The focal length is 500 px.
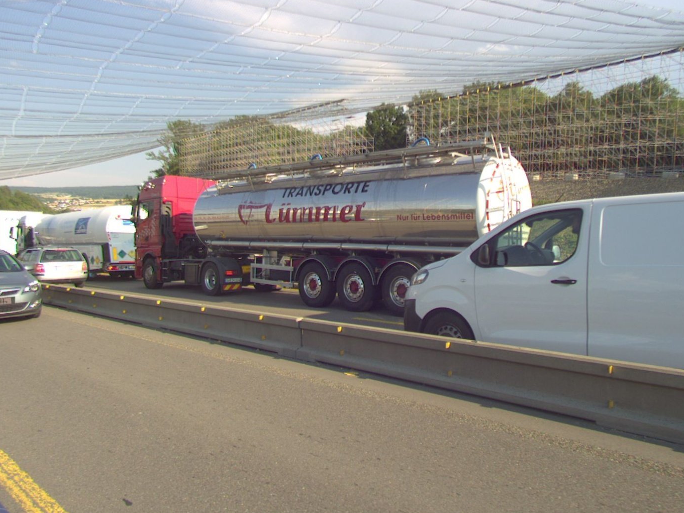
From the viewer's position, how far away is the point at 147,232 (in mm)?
17425

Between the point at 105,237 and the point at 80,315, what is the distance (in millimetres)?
10721

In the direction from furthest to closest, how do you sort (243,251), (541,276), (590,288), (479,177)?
1. (243,251)
2. (479,177)
3. (541,276)
4. (590,288)

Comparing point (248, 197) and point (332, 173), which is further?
point (248, 197)

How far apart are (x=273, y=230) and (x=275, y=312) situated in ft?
8.94

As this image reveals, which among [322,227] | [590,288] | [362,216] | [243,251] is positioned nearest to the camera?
[590,288]

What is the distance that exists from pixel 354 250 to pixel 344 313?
1.52m

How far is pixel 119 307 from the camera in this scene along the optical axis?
10226mm

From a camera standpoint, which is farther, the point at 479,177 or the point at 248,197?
the point at 248,197

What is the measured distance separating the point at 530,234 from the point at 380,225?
5526mm

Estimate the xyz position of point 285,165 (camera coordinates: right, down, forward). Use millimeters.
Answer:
(-1416, -2261, 12642)

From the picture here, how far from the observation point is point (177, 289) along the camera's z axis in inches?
699

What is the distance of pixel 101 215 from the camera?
21.3 m

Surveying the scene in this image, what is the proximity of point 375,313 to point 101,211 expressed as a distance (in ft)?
54.3

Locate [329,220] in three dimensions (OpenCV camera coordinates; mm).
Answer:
(-282, -823, 11546)

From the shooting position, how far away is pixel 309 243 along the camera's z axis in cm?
1203

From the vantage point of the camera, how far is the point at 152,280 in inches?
669

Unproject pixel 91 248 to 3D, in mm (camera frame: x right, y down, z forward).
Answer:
(-10371, -362, 21138)

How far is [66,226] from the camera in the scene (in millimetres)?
24147

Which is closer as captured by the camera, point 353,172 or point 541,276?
point 541,276

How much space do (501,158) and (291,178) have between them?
19.6 ft

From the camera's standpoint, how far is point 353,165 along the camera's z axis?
11.6 m

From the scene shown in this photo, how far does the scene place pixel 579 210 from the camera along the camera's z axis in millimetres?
4693
